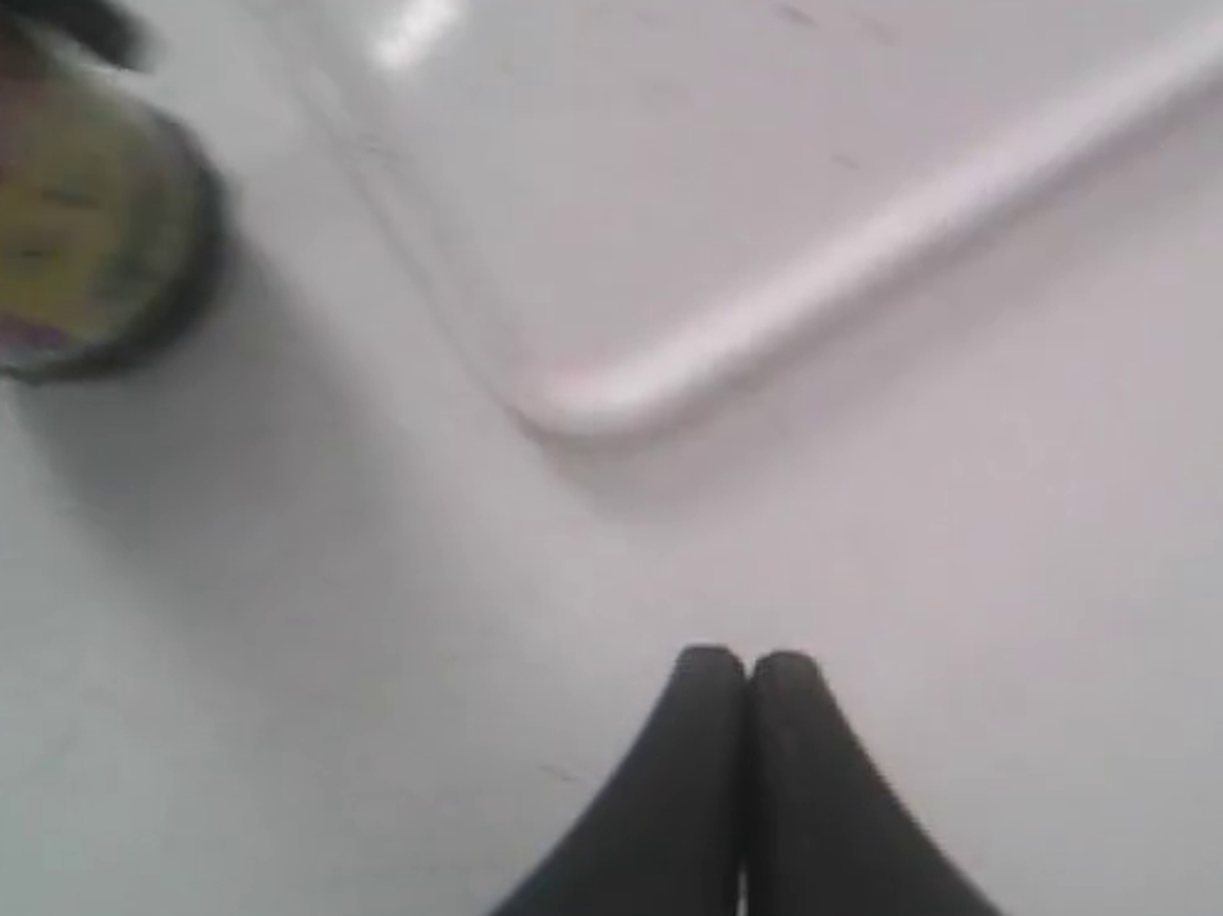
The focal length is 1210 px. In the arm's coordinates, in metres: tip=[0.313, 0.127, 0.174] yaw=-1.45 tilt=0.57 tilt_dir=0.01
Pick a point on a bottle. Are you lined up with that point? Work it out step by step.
Bottle: at (92, 195)
Going straight down, the gripper lands at: (677, 717)
Offset right in the image: about -0.117 m
Offset up in the image: about 0.097 m
Image right, in the arm's axes = (cos(yaw), sin(yaw)) = (cos(-1.45), sin(-1.45)) = (0.121, -0.993)
Image up, in the arm's axes = (-sin(yaw), cos(yaw)) = (0.993, 0.121)
Move = offset right * image right + offset up * image up = -0.117 * (0.121, -0.993) + 0.097 * (0.993, 0.121) = (0.082, 0.128) m
Goal = tip + move = (0.313, 0.127) + (0.082, 0.128) = (0.395, 0.255) m
Length of the move = sqrt(0.082^2 + 0.128^2) = 0.152 m
Lined up (within 0.02 m)? 0.152 >= 0.02, so no
